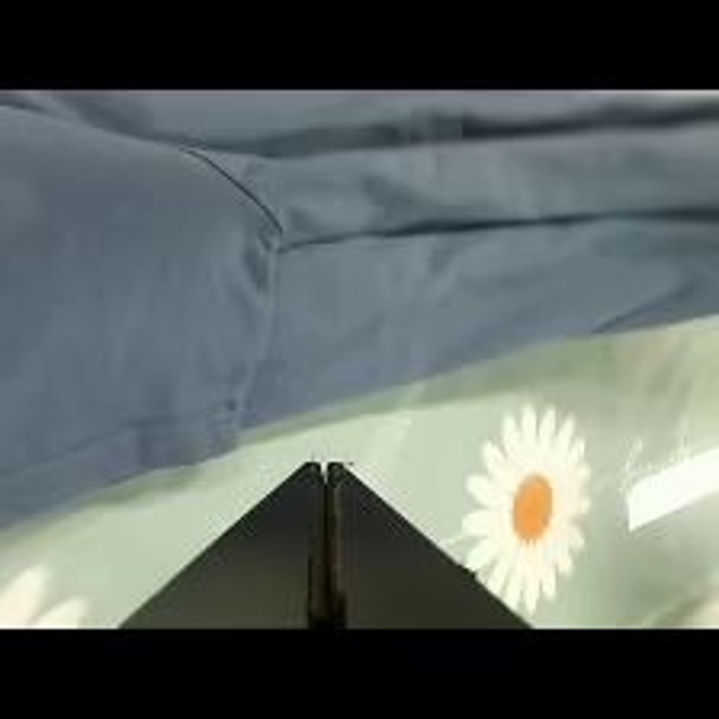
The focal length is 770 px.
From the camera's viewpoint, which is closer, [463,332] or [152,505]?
[152,505]

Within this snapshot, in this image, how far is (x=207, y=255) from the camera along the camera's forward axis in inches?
11.56

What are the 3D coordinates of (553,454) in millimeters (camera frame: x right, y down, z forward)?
(127, 48, 449)

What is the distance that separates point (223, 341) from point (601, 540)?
307mm

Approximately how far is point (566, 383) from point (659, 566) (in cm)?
17.9

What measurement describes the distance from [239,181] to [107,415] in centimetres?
10.3

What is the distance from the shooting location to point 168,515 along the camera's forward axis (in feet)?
0.95

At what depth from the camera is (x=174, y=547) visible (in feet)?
0.96

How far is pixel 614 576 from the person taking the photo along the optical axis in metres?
0.50

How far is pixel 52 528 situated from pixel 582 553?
33.2 centimetres

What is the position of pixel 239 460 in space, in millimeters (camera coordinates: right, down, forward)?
(-38, 35, 309)

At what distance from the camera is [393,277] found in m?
0.36

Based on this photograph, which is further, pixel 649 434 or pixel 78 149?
pixel 649 434

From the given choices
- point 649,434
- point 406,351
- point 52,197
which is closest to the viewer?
point 52,197

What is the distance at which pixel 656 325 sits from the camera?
514 millimetres

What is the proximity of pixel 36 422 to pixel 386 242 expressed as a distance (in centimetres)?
17.4

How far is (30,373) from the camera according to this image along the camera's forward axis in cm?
25.4

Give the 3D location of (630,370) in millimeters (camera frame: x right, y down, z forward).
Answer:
(191, -1, 498)

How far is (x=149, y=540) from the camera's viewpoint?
11.22 inches

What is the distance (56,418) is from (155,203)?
8.4 cm

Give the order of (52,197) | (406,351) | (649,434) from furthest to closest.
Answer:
(649,434), (406,351), (52,197)

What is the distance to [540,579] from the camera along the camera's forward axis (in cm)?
44.7

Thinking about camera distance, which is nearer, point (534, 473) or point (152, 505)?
point (152, 505)
